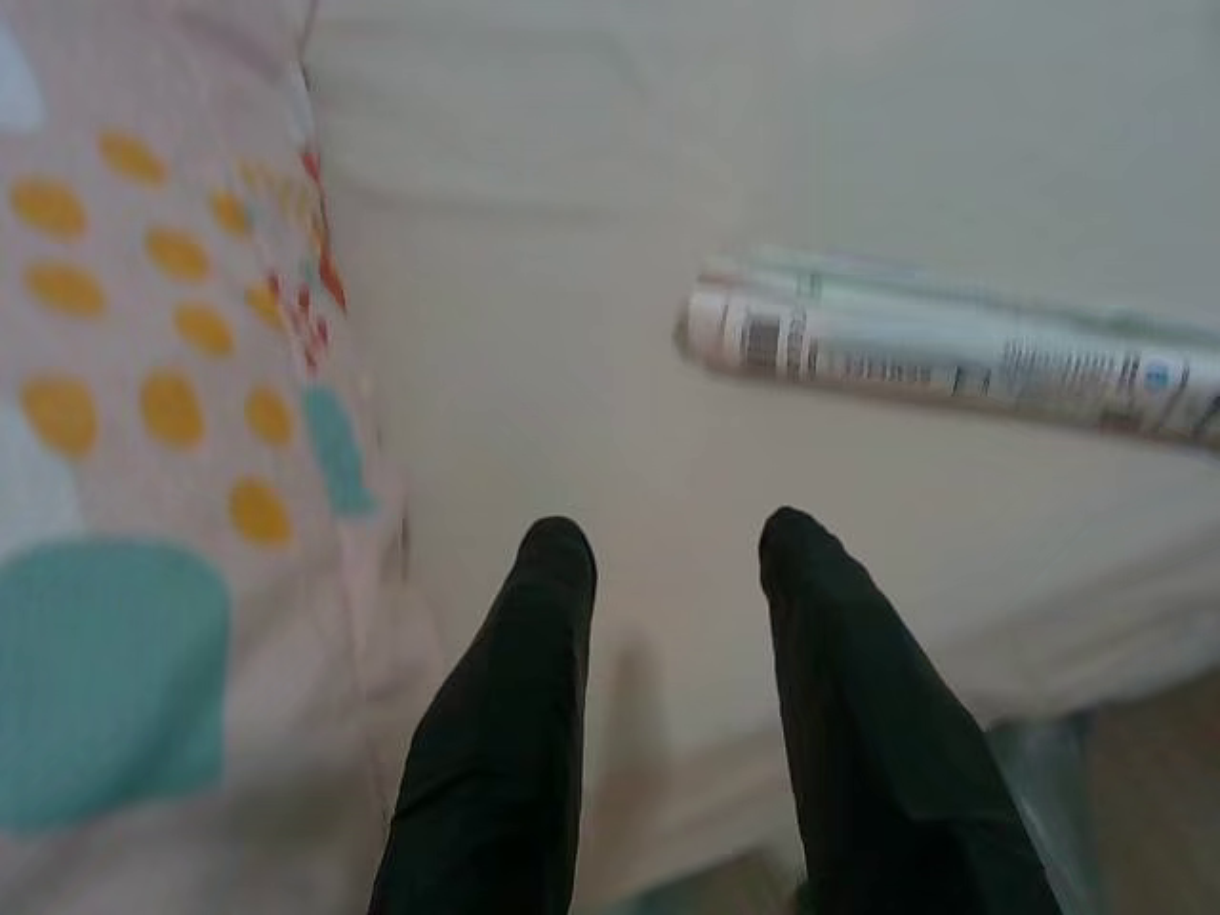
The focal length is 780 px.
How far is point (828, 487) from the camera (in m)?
0.207
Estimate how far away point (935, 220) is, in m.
0.221
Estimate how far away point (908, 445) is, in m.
0.204
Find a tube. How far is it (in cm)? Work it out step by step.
Location: (954, 349)
Endpoints: (944, 407), (964, 288)
Apparent span = √((964 - 944)² + (407 - 288)²) = 121 px
Physical span ≈ 3.4 cm
Depth = focal length · physical span / apparent span = 780 · 3.4 / 121 = 21.9 cm
